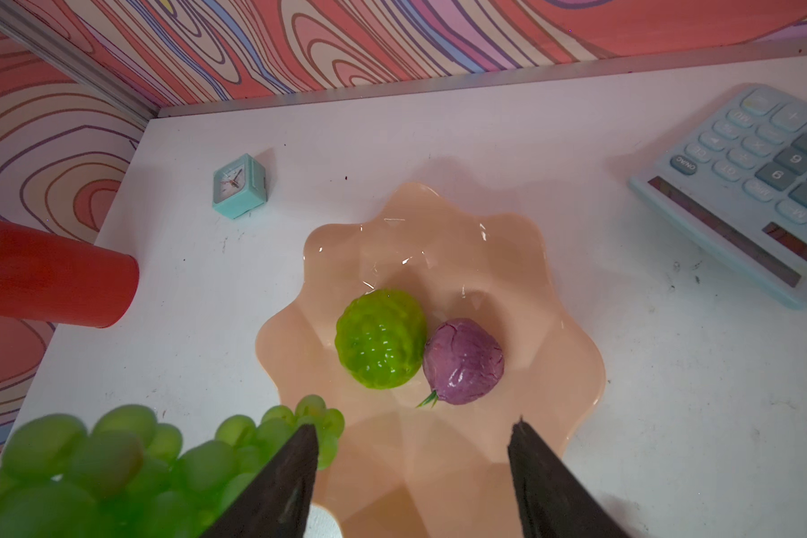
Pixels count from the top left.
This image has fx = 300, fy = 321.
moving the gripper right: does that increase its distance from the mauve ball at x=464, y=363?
No

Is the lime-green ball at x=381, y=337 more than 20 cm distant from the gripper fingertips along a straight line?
No

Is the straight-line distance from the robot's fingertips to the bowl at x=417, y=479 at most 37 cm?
Yes

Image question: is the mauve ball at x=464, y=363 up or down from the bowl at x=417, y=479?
Up

